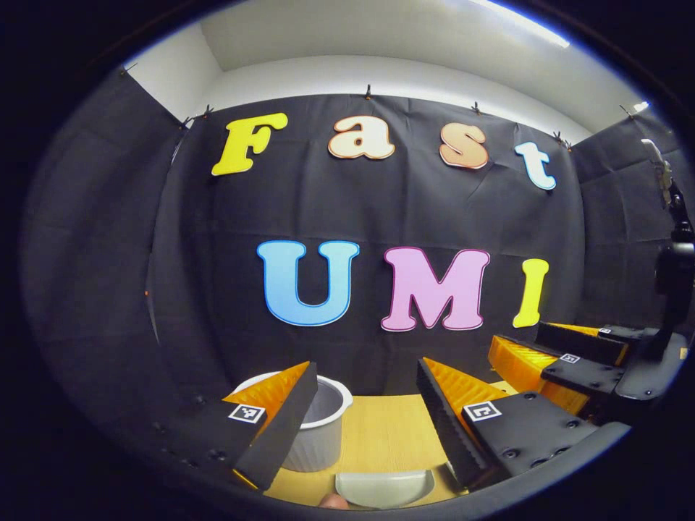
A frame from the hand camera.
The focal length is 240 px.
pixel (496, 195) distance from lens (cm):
58.1
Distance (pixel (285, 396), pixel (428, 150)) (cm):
73.9
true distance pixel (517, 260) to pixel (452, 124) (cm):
55.6
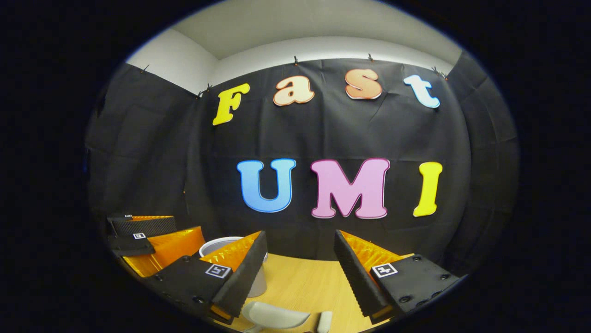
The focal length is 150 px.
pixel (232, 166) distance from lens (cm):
61.0
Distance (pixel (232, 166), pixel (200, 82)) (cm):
87.5
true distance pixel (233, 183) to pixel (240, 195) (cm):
6.9
